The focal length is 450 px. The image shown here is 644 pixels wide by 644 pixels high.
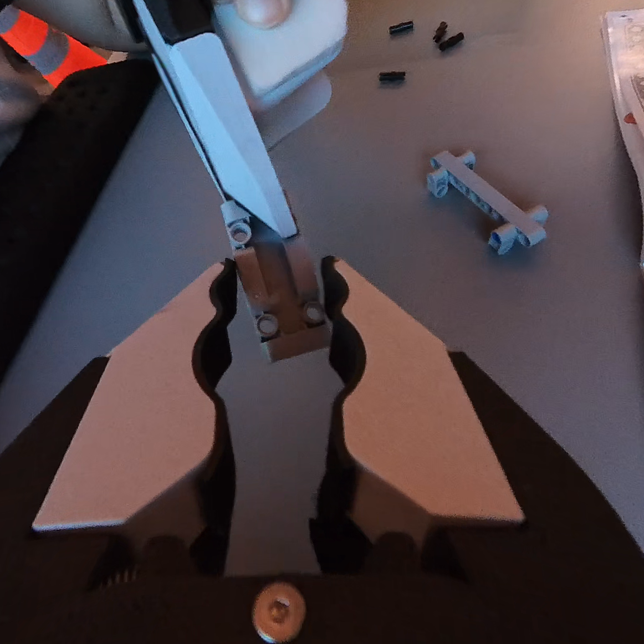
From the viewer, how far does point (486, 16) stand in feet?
0.997

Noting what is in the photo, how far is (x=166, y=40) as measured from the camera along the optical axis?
12.5 cm

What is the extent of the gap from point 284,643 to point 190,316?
7.0cm

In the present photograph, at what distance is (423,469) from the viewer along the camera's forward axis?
0.073 meters

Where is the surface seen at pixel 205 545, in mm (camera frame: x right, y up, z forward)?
(-48, -88, 179)

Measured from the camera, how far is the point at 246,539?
0.580ft

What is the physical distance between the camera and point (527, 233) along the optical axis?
7.72 inches

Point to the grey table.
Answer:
(474, 347)

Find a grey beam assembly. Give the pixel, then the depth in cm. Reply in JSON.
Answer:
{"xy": [486, 198], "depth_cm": 21.0}

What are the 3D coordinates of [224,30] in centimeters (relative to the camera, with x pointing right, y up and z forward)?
(-3.3, 9.6, 14.0)

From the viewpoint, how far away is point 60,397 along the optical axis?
0.081 metres

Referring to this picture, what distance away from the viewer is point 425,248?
0.732ft

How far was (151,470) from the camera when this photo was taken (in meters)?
0.070

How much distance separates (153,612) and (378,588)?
0.085 feet
